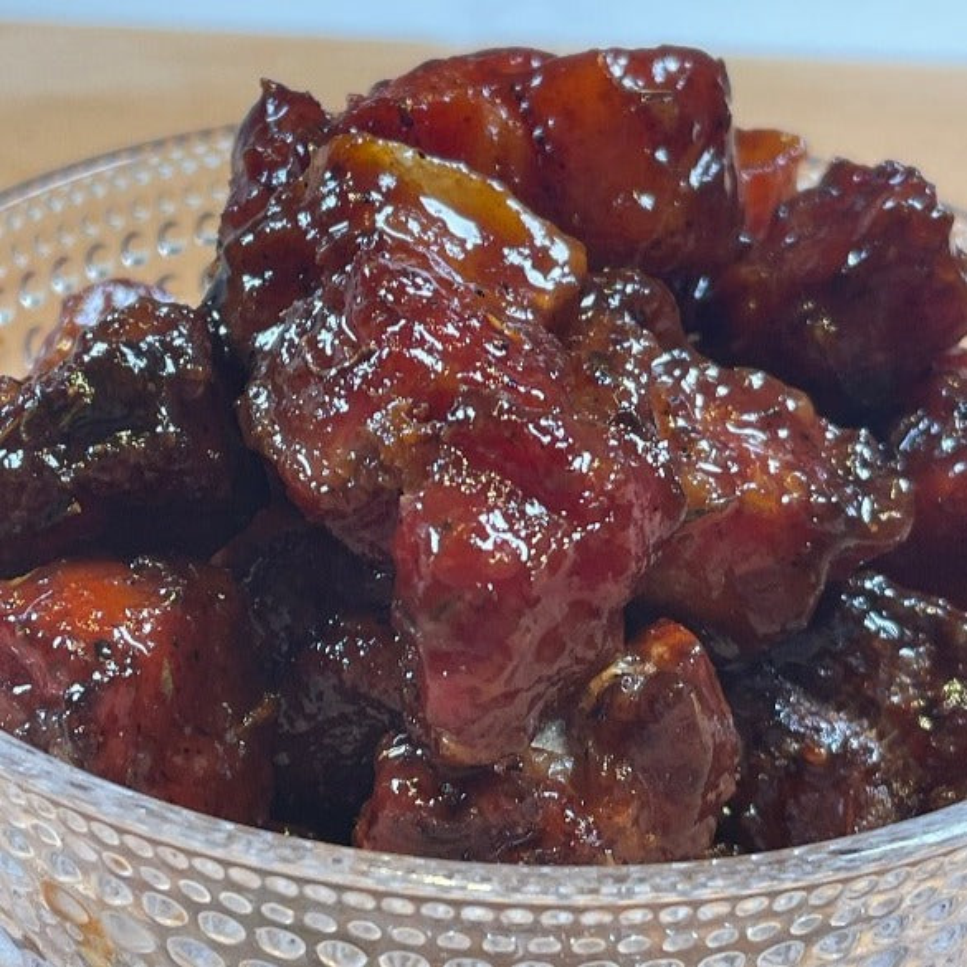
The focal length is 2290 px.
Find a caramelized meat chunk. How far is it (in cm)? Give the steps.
Location: (455, 438)
Edge pixels: (361, 136), (524, 746)
Size in pixels = √((524 - 361)² + (746 - 136)²) = 631 px
True size ≈ 5.8 cm
Distance from the camera = focal length · true size / size in pixels = 2290 · 5.8 / 631 = 21.0 cm
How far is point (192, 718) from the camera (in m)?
0.218
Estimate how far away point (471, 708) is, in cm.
20.1
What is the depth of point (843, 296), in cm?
25.1
